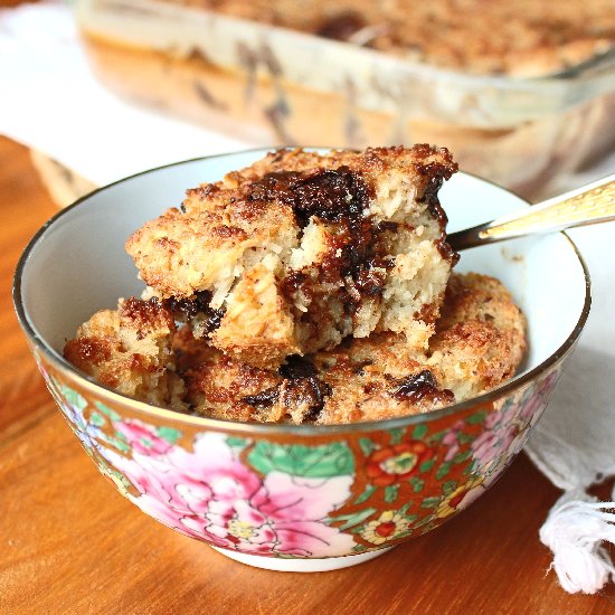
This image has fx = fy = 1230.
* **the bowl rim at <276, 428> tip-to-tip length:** 0.101 m
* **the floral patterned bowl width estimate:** 0.096 m
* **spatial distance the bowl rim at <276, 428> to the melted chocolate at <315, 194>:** 0.063 m
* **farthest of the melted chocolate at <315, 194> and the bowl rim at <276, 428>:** The melted chocolate
